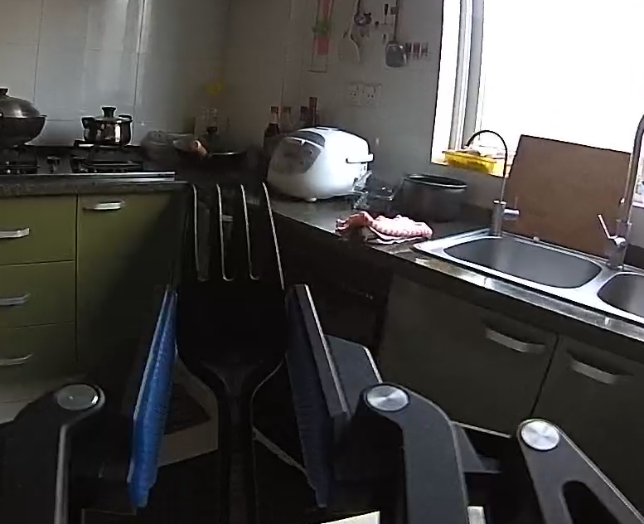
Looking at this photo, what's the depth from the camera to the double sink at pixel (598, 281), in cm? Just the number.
101.9
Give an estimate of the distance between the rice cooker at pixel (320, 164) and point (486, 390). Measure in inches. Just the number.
32.7
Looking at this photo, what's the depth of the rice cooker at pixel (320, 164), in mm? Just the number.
1492
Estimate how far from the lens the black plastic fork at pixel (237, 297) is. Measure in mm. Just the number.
126
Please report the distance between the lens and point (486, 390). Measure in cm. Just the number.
96.6
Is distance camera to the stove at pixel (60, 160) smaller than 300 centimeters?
Yes.
